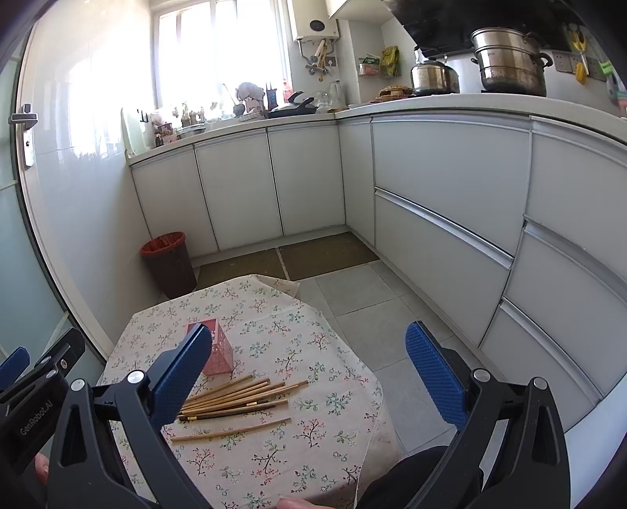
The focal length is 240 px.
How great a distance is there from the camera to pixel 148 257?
1009 mm

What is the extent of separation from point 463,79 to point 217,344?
1.33 m

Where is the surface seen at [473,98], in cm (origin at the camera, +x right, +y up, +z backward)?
(38.4, 37.6, -37.0)

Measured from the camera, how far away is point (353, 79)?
4.440 feet

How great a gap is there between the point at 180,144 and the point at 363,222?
1.08 m

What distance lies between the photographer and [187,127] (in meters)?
1.41

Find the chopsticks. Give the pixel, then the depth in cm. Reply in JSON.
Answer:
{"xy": [243, 397], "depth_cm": 39.8}

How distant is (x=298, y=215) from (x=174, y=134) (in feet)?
3.73

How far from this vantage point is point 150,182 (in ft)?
3.56

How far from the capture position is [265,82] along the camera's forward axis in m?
1.49

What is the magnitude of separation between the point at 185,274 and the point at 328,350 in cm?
97.1

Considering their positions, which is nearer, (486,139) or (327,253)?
(486,139)

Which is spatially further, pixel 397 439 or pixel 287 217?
pixel 287 217

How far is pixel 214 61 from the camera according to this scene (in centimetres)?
131.8

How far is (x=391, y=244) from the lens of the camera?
3.392 feet

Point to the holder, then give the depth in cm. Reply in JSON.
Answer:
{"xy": [221, 352], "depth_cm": 43.5}

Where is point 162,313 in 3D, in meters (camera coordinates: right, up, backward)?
(-0.458, -0.170, -0.639)

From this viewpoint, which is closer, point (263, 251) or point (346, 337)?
point (346, 337)

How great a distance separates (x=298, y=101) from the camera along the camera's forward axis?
1.32 meters
